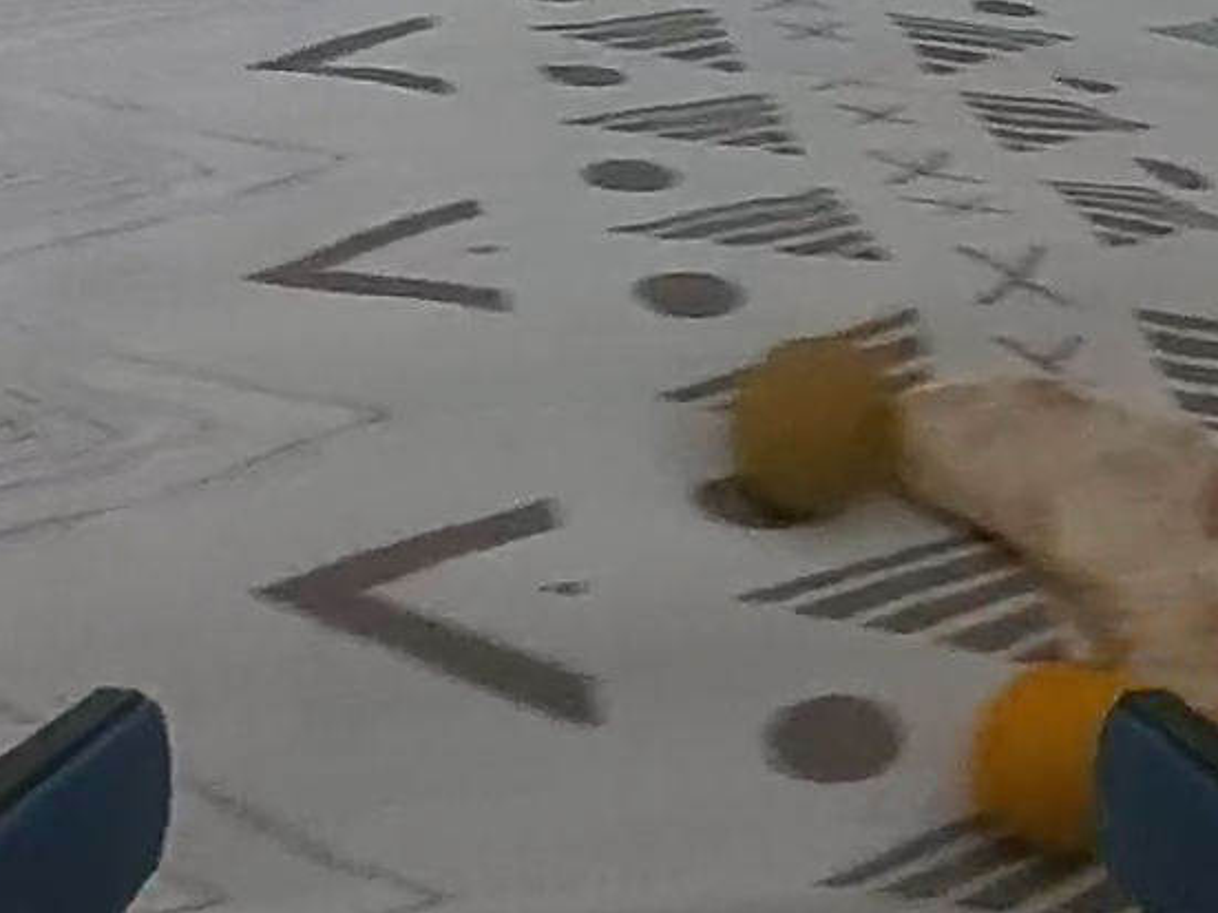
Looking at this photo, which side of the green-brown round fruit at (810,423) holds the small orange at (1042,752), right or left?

right

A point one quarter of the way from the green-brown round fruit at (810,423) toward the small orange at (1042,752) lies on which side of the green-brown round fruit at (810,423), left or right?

right

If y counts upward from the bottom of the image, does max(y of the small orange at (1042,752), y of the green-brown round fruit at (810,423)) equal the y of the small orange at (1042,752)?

no

